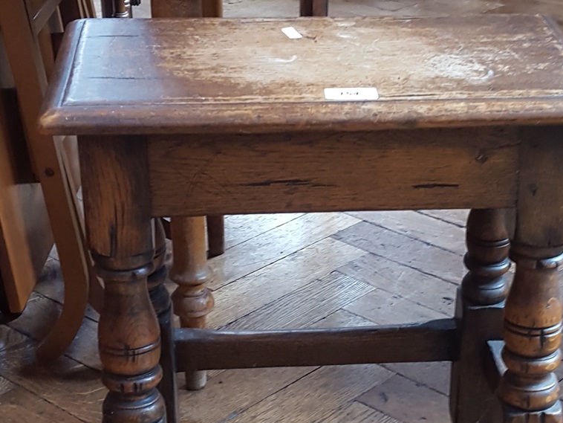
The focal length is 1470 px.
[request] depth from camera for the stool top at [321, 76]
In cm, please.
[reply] roughly 113.3 cm
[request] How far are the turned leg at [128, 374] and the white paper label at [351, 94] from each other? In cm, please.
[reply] roughly 28.4 cm
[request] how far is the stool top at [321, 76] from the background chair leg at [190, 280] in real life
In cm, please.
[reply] roughly 46.6 cm
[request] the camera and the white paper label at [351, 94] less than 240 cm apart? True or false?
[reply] true
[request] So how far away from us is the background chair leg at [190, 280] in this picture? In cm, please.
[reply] roughly 155.3 cm
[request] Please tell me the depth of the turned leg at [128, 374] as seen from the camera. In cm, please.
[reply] roughly 116.8 cm
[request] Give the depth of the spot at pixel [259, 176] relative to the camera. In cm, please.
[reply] roughly 110.5 cm
